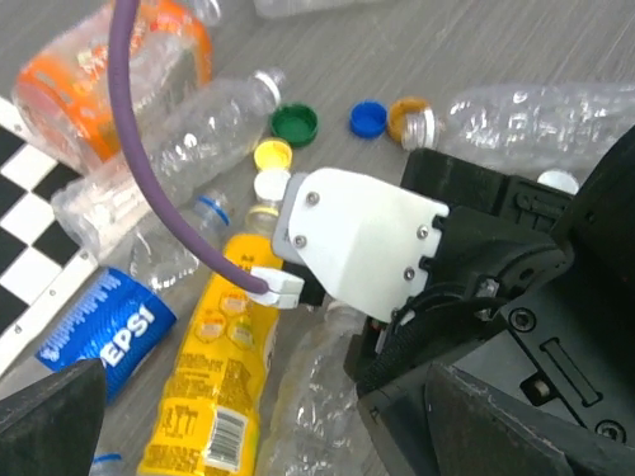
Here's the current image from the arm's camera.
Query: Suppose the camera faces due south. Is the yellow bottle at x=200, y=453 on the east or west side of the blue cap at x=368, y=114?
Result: east
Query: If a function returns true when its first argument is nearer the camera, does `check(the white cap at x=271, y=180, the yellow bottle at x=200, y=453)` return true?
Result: no
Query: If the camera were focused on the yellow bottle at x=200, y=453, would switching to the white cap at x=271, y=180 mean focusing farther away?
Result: yes
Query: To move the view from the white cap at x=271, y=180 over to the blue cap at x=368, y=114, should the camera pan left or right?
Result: right
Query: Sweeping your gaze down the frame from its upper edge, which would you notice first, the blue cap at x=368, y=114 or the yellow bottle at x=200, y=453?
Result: the blue cap
